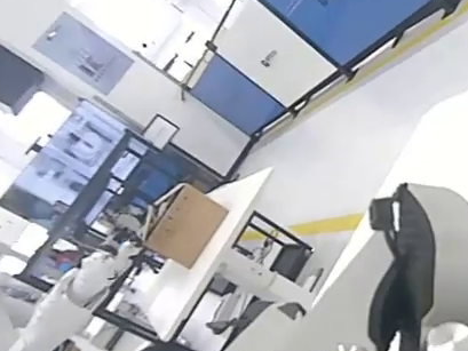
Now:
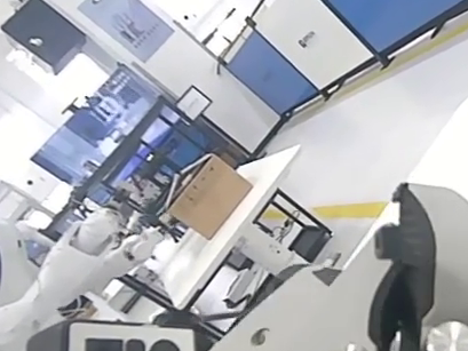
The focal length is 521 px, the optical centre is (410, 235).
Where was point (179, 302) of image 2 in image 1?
[164, 334]
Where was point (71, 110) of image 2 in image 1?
[35, 150]
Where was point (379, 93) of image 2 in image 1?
[346, 106]
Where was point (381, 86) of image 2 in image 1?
[347, 99]
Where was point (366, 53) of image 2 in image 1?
[330, 67]
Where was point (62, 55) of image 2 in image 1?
[20, 95]
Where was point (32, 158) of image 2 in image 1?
out of view
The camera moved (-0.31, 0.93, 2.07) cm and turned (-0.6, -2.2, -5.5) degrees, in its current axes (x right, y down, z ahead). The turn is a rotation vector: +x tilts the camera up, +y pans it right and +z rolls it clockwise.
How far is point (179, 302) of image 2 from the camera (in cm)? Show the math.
Match in image 1: (164, 334)
Lens distortion: too large to triangulate
Depth: about 144.9 cm
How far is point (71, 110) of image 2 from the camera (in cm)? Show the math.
Match in image 1: (35, 150)
Lens distortion: too large to triangulate
Depth: about 451.0 cm
